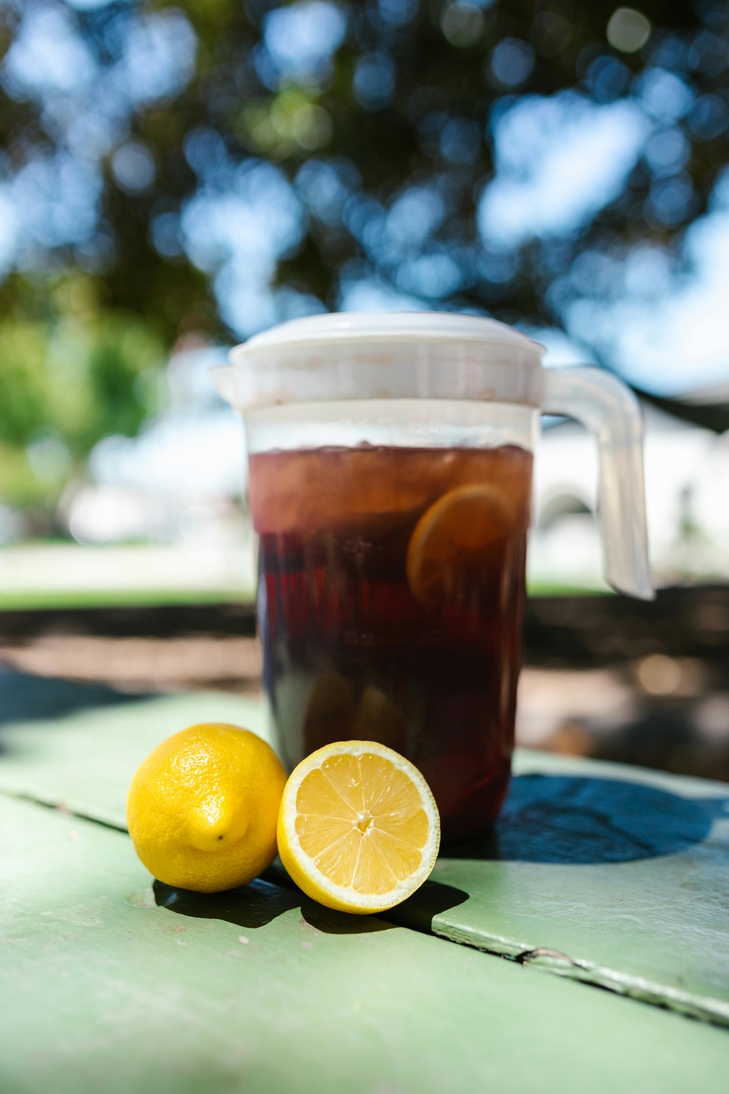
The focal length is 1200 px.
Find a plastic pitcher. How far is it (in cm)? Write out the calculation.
Location: (413, 532)
Edges: (413, 313), (444, 838)
Size in the image = √((444 − 413)² + (838 − 313)²) = 526 px
True size ≈ 23.0 cm
Depth = focal length × true size / size in the image = 1200 × 23.0 / 526 = 52.5 cm
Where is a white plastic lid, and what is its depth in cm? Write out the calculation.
Location: (383, 361)
Edges: (212, 371), (540, 358)
Size in the image = √((540 − 212)² + (371 − 358)²) = 328 px
True size ≈ 14.0 cm
Depth = focal length × true size / size in the image = 1200 × 14.0 / 328 = 51.2 cm
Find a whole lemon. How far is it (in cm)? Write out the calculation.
Location: (206, 807)
Edges: (179, 886), (236, 726)
Size in the image = √((236 − 179)² + (886 − 726)²) = 170 px
True size ≈ 6.4 cm
Depth = focal length × true size / size in the image = 1200 × 6.4 / 170 = 45.2 cm
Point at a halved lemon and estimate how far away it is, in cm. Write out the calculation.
Location: (359, 826)
Edges: (341, 741), (376, 909)
Size in the image = √((376 − 341)² + (909 − 741)²) = 172 px
True size ≈ 6.5 cm
Depth = focal length × true size / size in the image = 1200 × 6.5 / 172 = 45.3 cm
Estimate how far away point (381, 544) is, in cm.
51.9
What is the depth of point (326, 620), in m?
0.525
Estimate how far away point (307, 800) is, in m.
0.461
